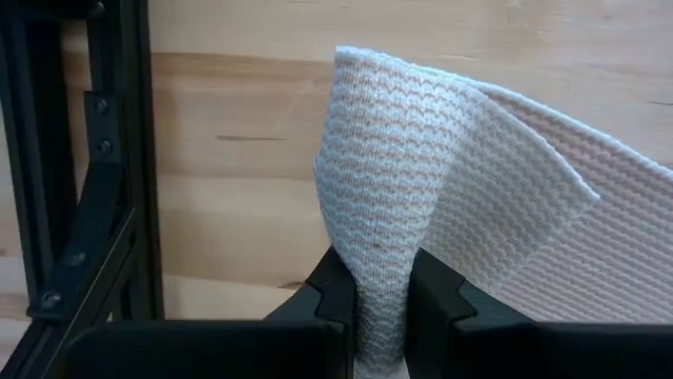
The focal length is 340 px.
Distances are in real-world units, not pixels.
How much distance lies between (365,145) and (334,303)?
0.04 m

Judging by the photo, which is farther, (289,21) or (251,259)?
(251,259)

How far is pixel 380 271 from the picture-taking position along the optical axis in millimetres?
79

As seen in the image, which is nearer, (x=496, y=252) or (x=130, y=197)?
(x=496, y=252)

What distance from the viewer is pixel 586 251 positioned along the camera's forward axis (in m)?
0.13

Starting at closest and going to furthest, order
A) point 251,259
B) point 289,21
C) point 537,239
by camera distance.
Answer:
point 537,239 → point 289,21 → point 251,259

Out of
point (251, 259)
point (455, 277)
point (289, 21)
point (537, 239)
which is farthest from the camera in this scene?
point (251, 259)

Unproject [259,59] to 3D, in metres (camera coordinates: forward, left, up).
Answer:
(0.178, 0.042, 0.070)

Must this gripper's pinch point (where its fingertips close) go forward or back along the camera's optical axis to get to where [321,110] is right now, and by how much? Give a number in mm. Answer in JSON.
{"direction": "forward", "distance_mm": 69}

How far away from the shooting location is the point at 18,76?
0.558 feet

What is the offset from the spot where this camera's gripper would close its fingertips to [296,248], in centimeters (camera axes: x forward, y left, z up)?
(8.5, 3.5, -1.3)

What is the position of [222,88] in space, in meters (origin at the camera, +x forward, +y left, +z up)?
(0.184, 0.063, 0.056)

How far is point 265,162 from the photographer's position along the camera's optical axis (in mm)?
188

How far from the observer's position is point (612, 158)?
0.12 m

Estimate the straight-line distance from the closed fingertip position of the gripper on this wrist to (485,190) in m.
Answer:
0.04

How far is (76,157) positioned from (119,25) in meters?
0.09

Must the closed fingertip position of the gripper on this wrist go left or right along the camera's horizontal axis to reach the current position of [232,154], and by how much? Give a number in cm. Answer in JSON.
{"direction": "left", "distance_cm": 6.9}

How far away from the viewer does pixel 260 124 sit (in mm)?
184

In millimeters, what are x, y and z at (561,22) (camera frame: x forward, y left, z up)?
(156, -103, 79)

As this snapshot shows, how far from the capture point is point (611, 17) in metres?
0.15

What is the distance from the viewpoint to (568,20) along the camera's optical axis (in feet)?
0.51

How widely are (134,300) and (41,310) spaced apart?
5.4 cm

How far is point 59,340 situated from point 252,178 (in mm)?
110

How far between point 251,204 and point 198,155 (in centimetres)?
4.1

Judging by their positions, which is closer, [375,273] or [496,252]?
[375,273]

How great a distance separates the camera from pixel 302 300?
0.06 m

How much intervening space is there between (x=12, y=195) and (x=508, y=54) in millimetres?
300
